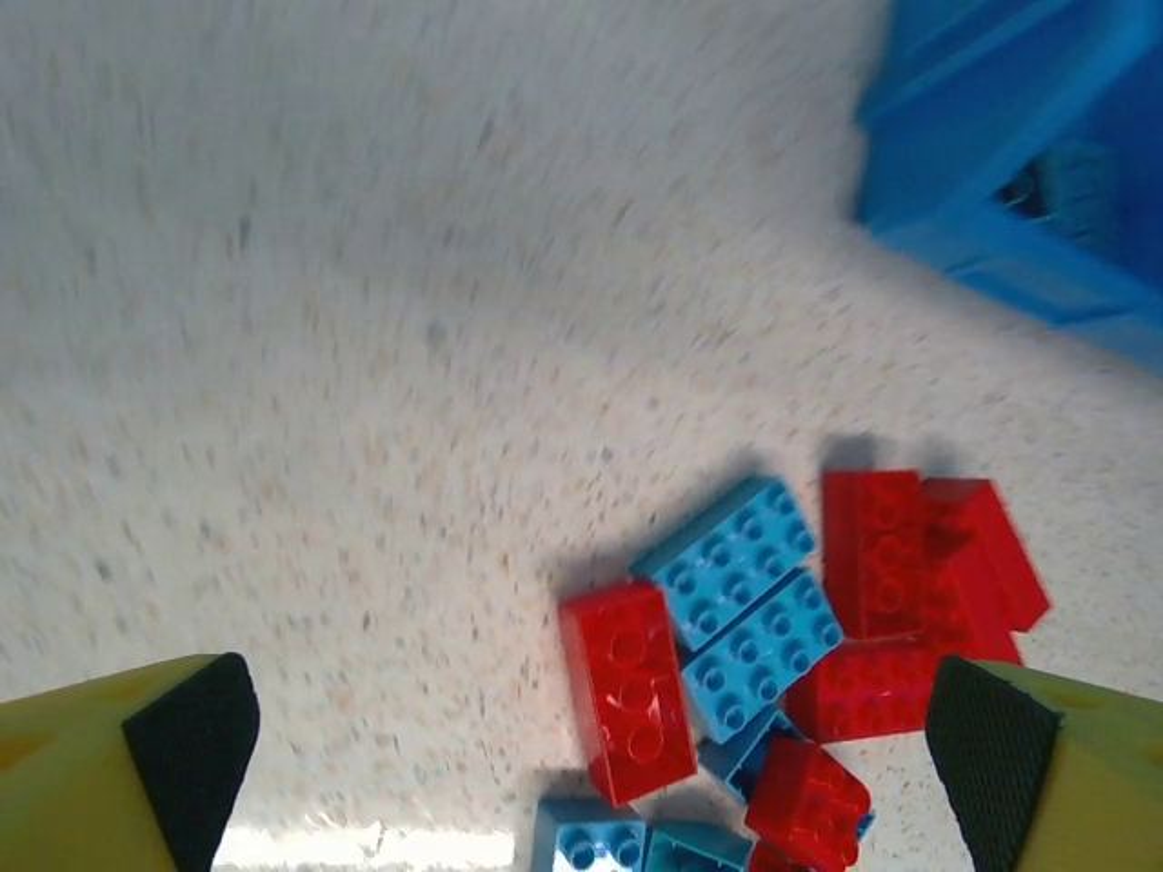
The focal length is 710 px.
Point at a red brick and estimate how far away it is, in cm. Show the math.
Position in the image: (627, 691)
Edge pixels: (610, 587), (644, 792)
Apparent size = √((644 − 610)² + (792 − 587)²) = 208 px
Real size ≈ 6.6 cm
Depth = focal length × real size ÷ apparent size = 710 × 6.6 ÷ 208 = 22.5 cm
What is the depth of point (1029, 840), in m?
0.073
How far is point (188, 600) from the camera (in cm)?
20.1
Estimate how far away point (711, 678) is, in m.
0.241
